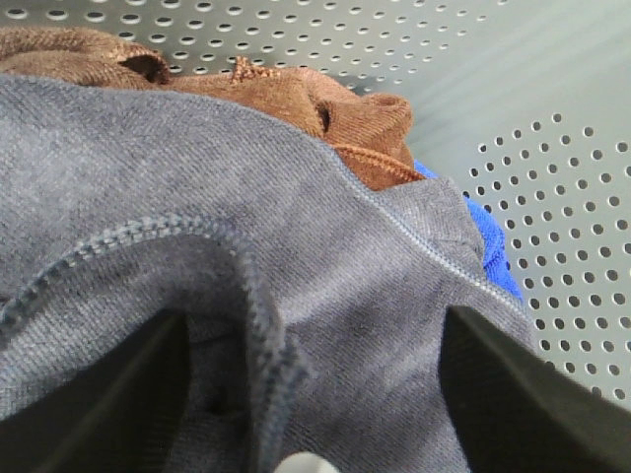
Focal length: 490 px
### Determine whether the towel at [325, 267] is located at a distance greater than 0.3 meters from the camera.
No

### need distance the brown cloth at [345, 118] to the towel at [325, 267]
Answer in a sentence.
The distance from the brown cloth at [345, 118] to the towel at [325, 267] is 0.061 meters.

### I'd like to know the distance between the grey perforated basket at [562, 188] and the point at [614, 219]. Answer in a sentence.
The Euclidean distance from the grey perforated basket at [562, 188] to the point at [614, 219] measures 0.026 meters.

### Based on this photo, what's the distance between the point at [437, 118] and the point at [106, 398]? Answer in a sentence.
From the point at [437, 118] to the point at [106, 398] it is 0.222 meters.

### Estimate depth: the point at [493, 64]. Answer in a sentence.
Relative to the camera, the point at [493, 64] sits at a depth of 0.220 meters.

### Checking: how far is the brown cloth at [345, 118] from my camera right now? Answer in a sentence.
The brown cloth at [345, 118] appears at a camera distance of 0.197 meters.

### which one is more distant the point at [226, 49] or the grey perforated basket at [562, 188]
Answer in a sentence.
In this photo, of the point at [226, 49] and the grey perforated basket at [562, 188], the more distant one is the grey perforated basket at [562, 188].

